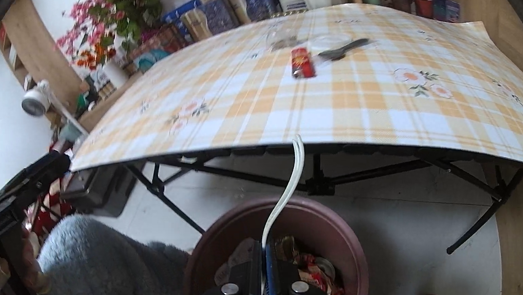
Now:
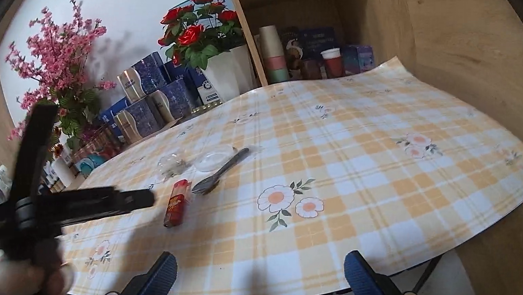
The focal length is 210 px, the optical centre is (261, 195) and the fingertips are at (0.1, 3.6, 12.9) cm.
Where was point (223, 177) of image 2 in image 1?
[349, 52]
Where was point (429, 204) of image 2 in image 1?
[520, 130]
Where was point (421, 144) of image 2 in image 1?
[508, 91]
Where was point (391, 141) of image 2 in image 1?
[488, 77]
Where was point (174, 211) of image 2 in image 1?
[304, 66]
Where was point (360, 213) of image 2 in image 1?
[479, 110]
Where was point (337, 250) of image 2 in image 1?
[472, 127]
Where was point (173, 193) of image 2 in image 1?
[296, 55]
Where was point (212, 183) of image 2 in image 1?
[340, 54]
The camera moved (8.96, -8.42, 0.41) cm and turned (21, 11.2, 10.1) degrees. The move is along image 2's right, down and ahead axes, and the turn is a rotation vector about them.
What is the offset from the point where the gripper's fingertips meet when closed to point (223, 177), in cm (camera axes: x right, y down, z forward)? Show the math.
In image 1: (349, 52)
Lens distortion: too large to triangulate
Estimated depth ≈ 27.7 cm
Right of the camera = (x − centre x) × depth / focal length = (223 − 261) × 27.7 / 210 = -5.0 cm
Down from the camera = (y − centre y) × depth / focal length = (177 − 195) × 27.7 / 210 = -2.4 cm
Offset = (right, down, depth) − fingertips = (-5.0, -2.4, 27.7) − (0.1, 3.6, 12.9) = (-5.1, -6.0, 14.8) cm
Is that point where the fingertips would close? no
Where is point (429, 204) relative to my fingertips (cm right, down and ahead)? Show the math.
In image 1: (520, 130)
Lens distortion: too large to triangulate
Estimated depth ≈ 14.7 cm
Right of the camera ≈ 15.5 cm
Down from the camera ≈ 0.9 cm
Offset = (right, down, depth) − fingertips = (15.5, 0.9, 14.7) − (0.1, 3.6, 12.9) = (15.4, -2.7, 1.8) cm
Is that point where the fingertips would close? no
